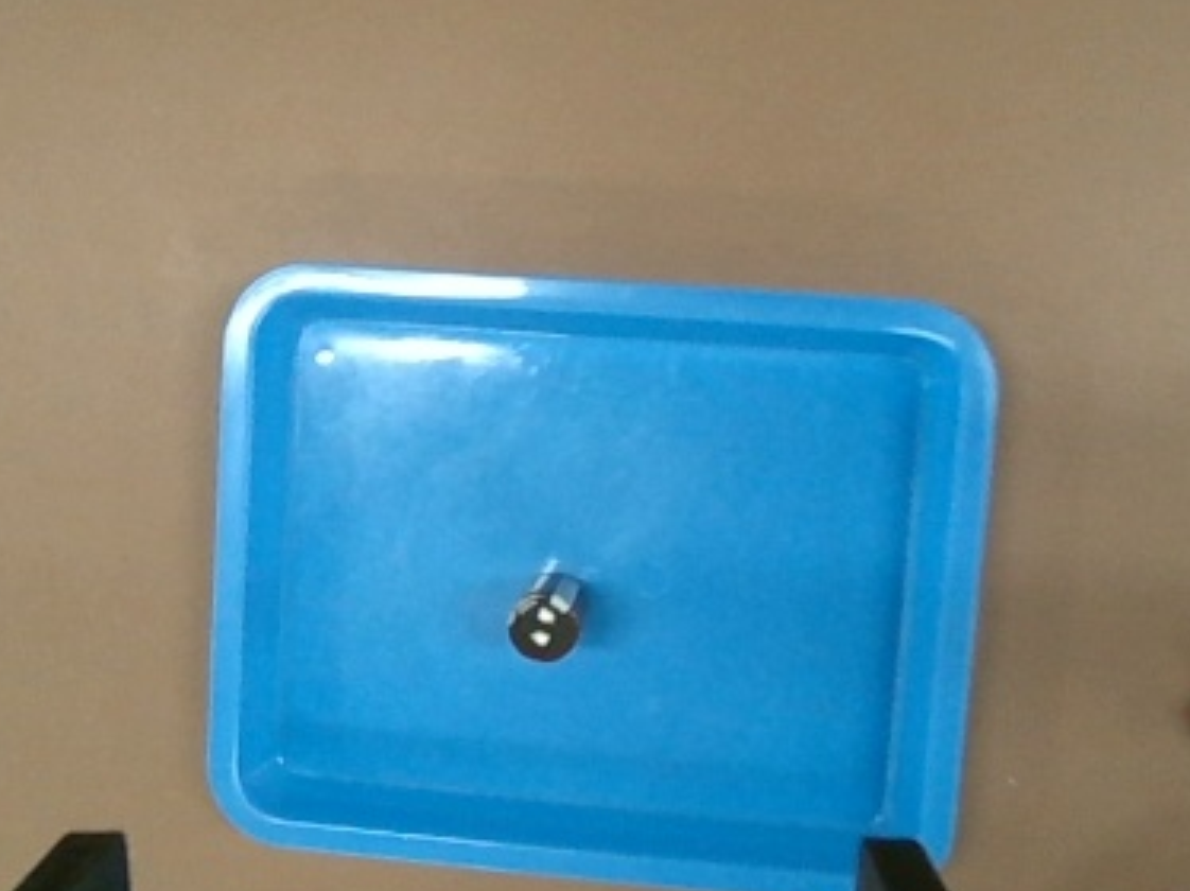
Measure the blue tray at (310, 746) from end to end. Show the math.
True size: about 33.6 cm
Edge pixels: (216, 562), (978, 609)
Size in the image = sqrt((978 - 216)^2 + (609 - 562)^2) = 763 px
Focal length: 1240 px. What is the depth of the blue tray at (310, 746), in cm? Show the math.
Depth = focal length * true size / size in the image = 1240 * 33.6 / 763 = 54.6 cm
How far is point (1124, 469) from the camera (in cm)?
54.6
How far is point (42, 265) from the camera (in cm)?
57.8
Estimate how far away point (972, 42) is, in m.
0.537
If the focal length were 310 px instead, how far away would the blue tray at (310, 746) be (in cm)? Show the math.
Depth = focal length * true size / size in the image = 310 * 33.6 / 763 = 13.7 cm
